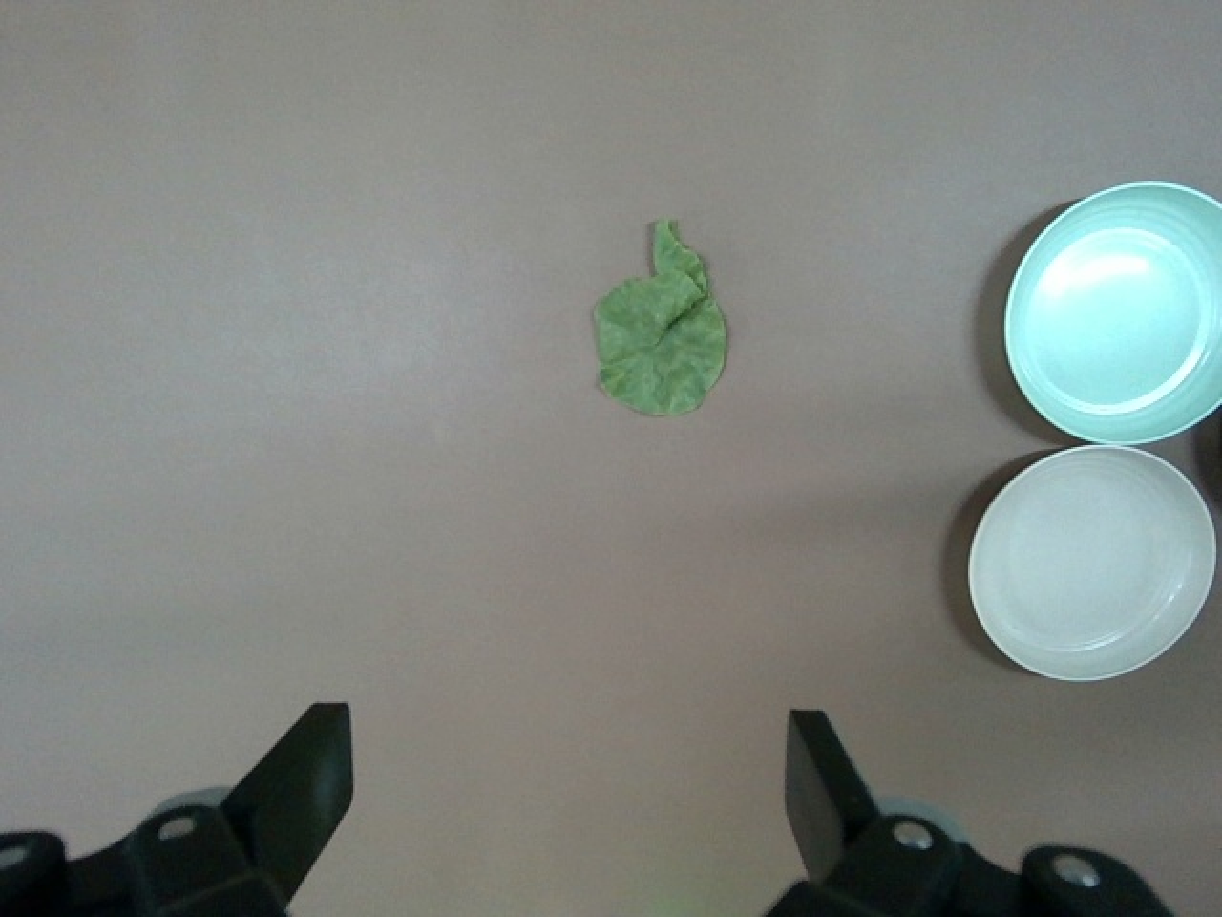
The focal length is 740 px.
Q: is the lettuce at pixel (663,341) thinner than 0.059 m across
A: no
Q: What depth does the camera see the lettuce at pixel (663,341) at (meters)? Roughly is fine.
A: 0.59 m, roughly.
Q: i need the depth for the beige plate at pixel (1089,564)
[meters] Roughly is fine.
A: 0.61 m, roughly.
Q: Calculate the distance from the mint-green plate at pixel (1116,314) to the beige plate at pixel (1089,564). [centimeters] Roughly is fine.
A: About 20 cm apart.
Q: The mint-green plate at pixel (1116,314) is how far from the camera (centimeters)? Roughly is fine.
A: It's about 58 cm away.
